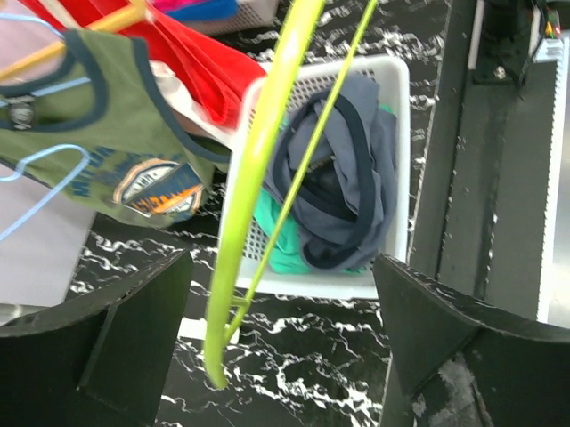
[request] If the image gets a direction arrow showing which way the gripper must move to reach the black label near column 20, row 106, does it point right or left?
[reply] left
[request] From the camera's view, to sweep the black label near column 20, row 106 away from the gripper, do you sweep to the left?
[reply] yes
